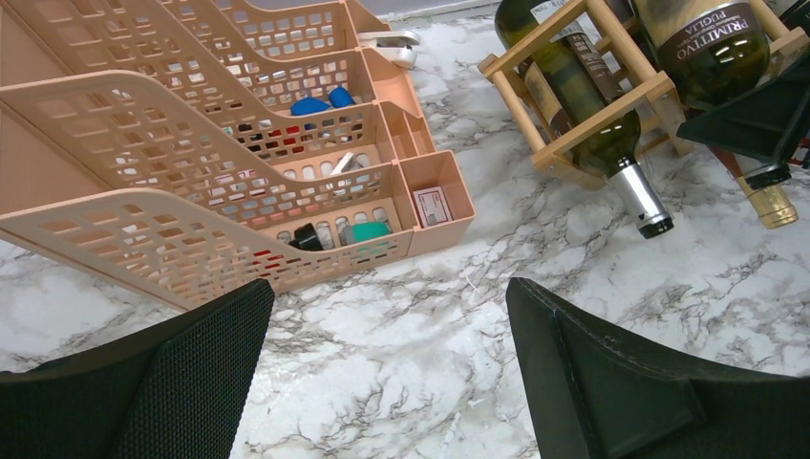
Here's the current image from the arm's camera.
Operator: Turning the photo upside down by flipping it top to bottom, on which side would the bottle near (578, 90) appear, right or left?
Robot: right
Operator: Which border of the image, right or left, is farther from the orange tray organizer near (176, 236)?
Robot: right
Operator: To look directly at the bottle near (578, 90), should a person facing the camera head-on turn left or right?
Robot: left
